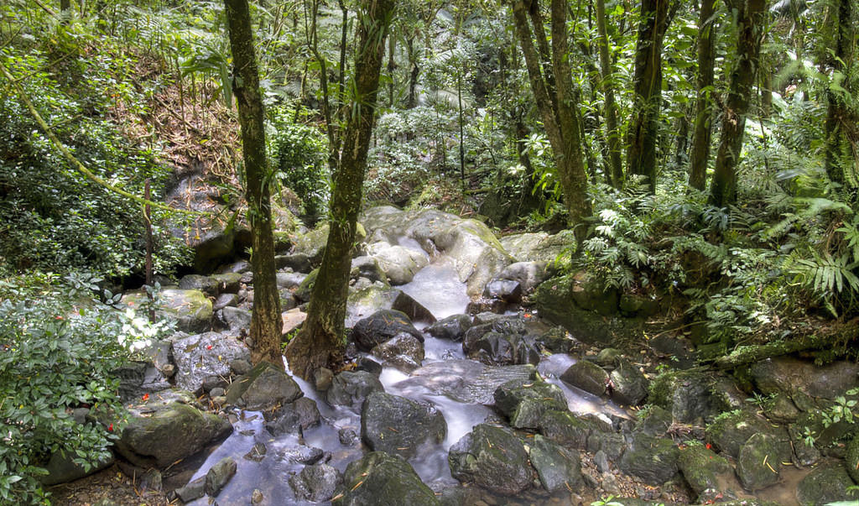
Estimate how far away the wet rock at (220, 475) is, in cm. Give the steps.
Endpoints: (233, 459), (205, 493)
Real size ~ 32.9 cm
Apparent size = sqrt((233 - 205)**2 + (493 - 459)**2) = 44 px
Focal length ~ 470 px
Distance from the camera = focal length * real size / apparent size = 470 * 32.9 / 44 = 351.4 cm
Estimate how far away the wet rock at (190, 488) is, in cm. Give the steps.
Endpoints: (175, 495), (205, 483)
Real size ~ 23.1 cm
Apparent size = sqrt((205 - 175)**2 + (495 - 483)**2) = 32 px
Distance from the camera = focal length * real size / apparent size = 470 * 23.1 / 32 = 339.3 cm
